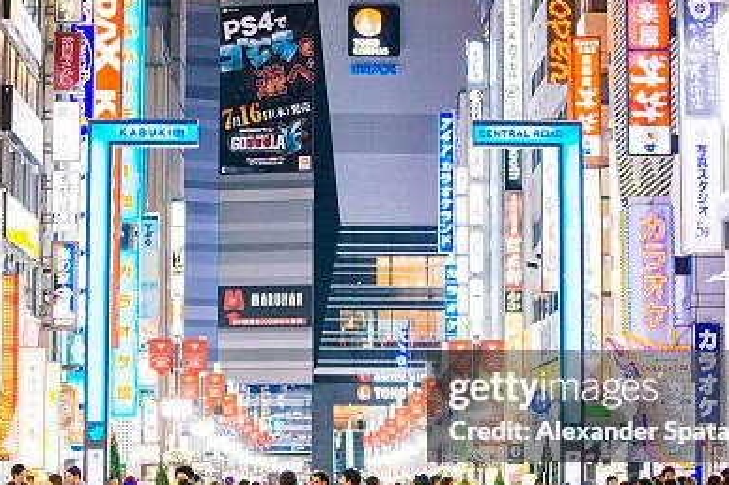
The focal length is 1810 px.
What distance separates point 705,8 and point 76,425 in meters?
27.8

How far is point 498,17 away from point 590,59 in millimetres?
30368

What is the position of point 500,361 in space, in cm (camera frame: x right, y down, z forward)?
(544, 477, 7219)

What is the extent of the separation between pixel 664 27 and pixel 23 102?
883 inches

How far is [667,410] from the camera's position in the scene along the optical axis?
41477 mm

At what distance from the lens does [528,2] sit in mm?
74759

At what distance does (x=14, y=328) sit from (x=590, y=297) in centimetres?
1769

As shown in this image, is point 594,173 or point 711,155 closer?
point 711,155

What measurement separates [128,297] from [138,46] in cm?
1034

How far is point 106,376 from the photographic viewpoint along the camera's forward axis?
27024 mm

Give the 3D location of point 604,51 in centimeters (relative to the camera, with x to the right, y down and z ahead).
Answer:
(719, -572, 5449)

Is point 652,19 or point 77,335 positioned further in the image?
point 77,335

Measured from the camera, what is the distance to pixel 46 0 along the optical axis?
58695 millimetres

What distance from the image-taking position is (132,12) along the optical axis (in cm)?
5872

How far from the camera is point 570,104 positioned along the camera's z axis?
50.4m

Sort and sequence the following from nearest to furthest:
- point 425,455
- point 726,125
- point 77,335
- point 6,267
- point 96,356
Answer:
point 96,356
point 726,125
point 6,267
point 77,335
point 425,455

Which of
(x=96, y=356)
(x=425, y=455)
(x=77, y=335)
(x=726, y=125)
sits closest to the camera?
(x=96, y=356)

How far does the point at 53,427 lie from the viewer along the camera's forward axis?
50.8m

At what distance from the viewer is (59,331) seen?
2342 inches

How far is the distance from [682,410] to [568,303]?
13.0m

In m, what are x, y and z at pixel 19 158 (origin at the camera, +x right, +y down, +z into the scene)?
(-10.43, -2.53, 54.43)

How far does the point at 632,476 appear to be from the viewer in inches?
1890
